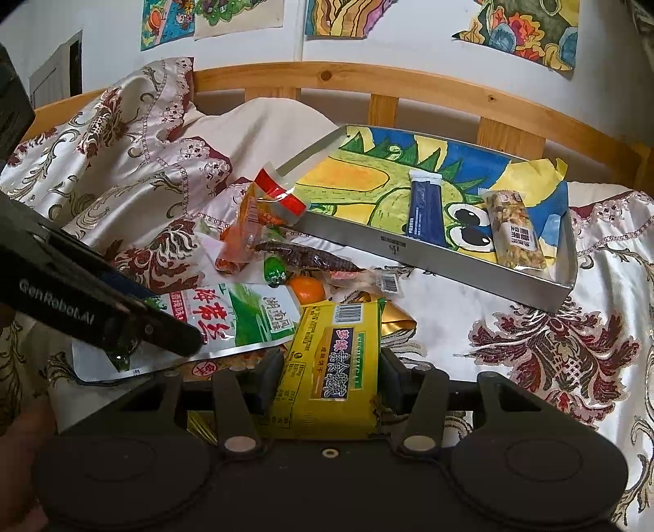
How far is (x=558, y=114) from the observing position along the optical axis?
0.33m

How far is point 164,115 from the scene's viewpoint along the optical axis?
450 millimetres

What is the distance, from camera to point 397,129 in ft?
1.54

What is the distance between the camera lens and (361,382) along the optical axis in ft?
0.39

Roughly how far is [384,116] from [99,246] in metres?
0.46

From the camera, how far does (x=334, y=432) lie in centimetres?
10.2

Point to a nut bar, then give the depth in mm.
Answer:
(516, 231), 248 mm

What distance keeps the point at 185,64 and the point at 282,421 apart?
0.70m

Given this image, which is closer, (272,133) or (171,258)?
(171,258)

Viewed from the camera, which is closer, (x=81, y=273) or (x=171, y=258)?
(x=81, y=273)

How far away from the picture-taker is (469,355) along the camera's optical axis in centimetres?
18.4

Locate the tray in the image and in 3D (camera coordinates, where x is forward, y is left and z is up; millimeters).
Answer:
[429,256], at (256, -86, 22)

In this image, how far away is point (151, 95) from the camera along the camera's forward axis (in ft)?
1.35

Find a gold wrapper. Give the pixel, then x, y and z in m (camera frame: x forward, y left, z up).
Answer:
(395, 321), at (0.211, -0.045, -0.028)

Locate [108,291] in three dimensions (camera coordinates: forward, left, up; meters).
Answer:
(0.096, 0.086, -0.004)

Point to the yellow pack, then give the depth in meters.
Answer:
[331,368], 0.129 meters

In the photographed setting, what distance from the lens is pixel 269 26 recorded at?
0.47 m

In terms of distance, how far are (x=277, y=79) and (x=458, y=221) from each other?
16.94 inches

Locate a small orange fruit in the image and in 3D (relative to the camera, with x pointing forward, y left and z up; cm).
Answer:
(309,289), at (23.7, 1.7, -0.5)

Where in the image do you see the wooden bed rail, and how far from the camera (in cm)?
[409,82], 40.9 cm

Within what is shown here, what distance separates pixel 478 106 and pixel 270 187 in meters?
0.36

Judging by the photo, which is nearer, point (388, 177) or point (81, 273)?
point (81, 273)

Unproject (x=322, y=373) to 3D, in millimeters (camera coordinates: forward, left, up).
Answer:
(127, 3, -39)
